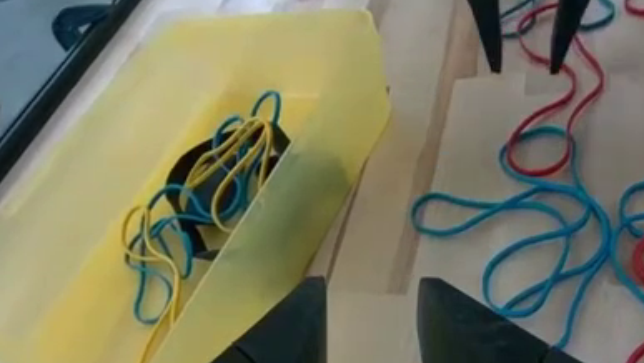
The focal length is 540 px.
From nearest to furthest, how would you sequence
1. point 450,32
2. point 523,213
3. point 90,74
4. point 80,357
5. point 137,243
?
point 523,213 → point 80,357 → point 137,243 → point 450,32 → point 90,74

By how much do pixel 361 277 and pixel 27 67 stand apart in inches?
125.60

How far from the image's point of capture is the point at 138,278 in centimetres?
33.8

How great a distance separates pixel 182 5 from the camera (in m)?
0.59

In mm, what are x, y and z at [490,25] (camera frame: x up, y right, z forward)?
(79, 85, 276)

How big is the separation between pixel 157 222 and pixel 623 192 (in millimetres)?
266

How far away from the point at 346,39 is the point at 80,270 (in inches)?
9.28

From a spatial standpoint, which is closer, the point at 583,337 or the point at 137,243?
the point at 583,337

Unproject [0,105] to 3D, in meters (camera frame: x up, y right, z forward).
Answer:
(0.386, -1.643, 2.762)

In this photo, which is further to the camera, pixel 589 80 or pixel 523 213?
pixel 589 80

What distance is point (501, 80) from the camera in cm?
33.1

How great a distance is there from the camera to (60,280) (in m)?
0.36

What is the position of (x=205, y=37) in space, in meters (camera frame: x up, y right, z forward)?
(0.106, -0.086, 0.402)

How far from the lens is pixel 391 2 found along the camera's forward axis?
43.6 cm

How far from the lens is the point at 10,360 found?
1.012 ft

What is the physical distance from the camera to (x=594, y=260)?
0.768 ft

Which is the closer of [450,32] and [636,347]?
[636,347]

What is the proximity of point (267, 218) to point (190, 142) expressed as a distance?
18.2cm

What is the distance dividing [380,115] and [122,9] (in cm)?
42.2

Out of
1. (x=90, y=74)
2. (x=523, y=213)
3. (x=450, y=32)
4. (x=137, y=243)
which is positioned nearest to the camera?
(x=523, y=213)

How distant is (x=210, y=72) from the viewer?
42.8 cm

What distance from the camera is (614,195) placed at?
0.827ft

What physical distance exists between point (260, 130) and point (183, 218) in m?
0.07
